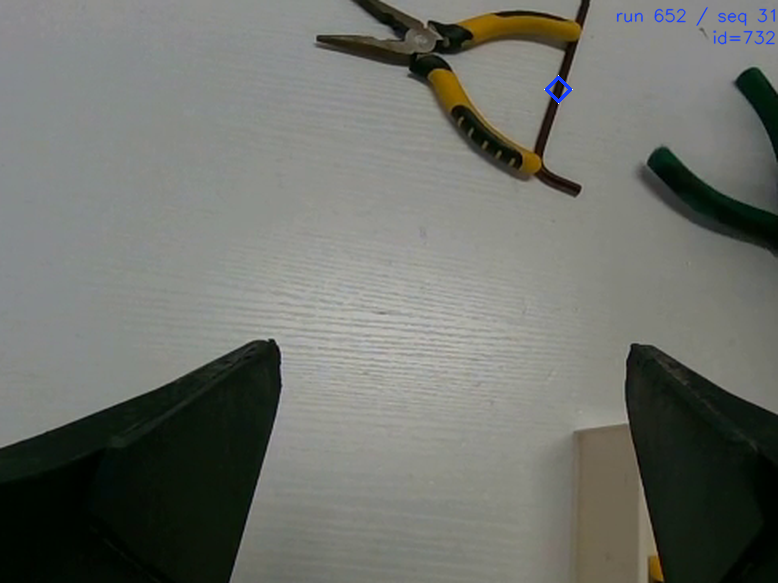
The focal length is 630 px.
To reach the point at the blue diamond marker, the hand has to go right.
